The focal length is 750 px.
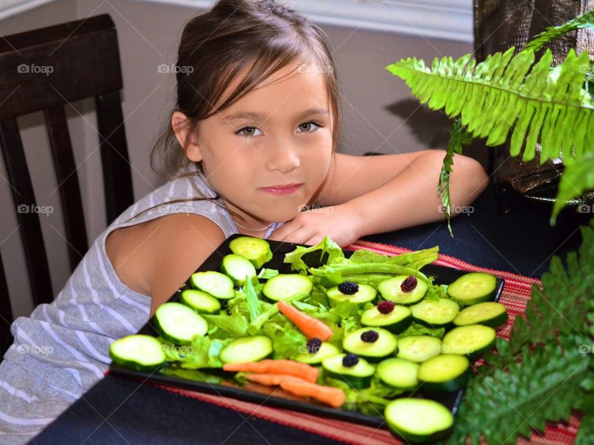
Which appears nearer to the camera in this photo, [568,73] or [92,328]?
[568,73]

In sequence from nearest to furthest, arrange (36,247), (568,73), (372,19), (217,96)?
1. (568,73)
2. (217,96)
3. (36,247)
4. (372,19)

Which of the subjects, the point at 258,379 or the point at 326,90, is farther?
the point at 326,90

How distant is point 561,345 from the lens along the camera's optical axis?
605mm

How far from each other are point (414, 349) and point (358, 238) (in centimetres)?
45

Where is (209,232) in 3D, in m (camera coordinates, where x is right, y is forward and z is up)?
(-0.12, 1.07, -0.01)

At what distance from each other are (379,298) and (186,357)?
22 centimetres

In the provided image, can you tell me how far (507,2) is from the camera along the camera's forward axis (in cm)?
119

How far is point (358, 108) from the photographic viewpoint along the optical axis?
5.41 ft

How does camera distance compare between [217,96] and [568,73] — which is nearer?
[568,73]

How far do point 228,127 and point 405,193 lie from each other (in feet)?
1.02

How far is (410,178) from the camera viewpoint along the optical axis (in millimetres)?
1260

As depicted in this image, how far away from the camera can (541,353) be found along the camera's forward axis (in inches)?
24.3

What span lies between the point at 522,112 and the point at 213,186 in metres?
0.59

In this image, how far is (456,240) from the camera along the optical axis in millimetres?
1112

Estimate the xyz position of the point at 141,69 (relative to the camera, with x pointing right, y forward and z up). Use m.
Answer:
(-0.39, 1.91, 0.39)

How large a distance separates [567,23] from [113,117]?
80cm

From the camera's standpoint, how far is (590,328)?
54 centimetres

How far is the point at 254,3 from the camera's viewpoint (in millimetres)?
1164

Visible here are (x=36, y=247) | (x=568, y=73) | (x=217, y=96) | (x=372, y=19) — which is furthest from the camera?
(x=372, y=19)

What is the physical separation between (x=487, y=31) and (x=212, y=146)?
49 cm

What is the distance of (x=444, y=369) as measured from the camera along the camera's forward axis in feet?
2.15

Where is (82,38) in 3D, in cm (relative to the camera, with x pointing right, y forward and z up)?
(-35, 122, 30)
